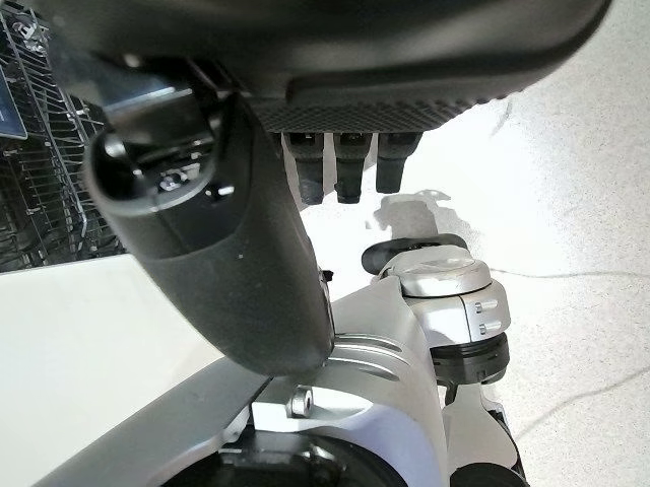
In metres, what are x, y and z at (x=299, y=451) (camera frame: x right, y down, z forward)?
(-0.007, 0.055, 0.085)

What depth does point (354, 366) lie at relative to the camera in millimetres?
117

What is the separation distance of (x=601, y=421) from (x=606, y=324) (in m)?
0.194

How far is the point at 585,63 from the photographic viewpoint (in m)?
0.517

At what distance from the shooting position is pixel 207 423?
0.291ft

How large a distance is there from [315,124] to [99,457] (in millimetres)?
101

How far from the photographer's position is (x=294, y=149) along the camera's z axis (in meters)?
0.136

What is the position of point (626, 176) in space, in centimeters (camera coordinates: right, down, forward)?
(51.9, -13.5, 51.7)

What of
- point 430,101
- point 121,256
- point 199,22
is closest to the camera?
point 199,22

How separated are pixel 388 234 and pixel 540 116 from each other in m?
0.340

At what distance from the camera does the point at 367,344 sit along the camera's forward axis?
0.452 ft

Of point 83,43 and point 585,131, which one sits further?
point 585,131

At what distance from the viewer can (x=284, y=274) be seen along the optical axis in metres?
0.063

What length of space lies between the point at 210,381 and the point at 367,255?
587mm

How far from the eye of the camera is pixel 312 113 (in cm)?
6.6

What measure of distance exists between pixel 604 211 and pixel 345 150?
620 mm

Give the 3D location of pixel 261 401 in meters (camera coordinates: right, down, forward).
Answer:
(-0.019, 0.046, 0.096)

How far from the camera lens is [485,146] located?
57.4cm

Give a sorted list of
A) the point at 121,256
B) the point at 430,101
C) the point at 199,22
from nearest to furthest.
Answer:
the point at 199,22 → the point at 430,101 → the point at 121,256

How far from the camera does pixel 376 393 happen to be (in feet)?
0.341

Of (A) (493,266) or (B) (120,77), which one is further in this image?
(A) (493,266)

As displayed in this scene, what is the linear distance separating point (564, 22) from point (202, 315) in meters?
0.078

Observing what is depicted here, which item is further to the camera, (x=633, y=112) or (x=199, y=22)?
(x=633, y=112)
